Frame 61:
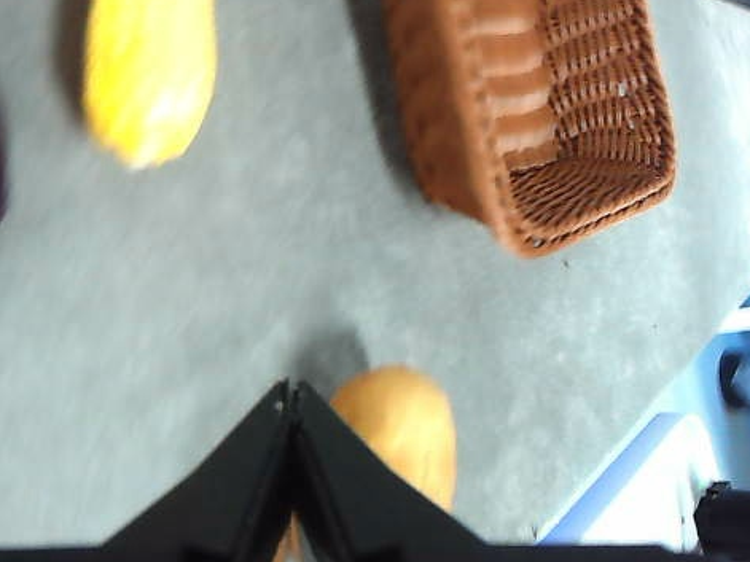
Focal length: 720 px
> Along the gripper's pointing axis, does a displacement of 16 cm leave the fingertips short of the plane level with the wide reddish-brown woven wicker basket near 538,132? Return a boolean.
True
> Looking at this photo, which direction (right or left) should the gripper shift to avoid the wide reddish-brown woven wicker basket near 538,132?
Left.
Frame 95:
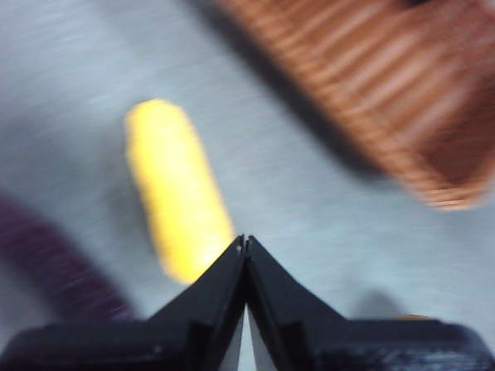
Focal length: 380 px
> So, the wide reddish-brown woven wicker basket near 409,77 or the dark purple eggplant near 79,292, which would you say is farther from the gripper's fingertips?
The wide reddish-brown woven wicker basket.
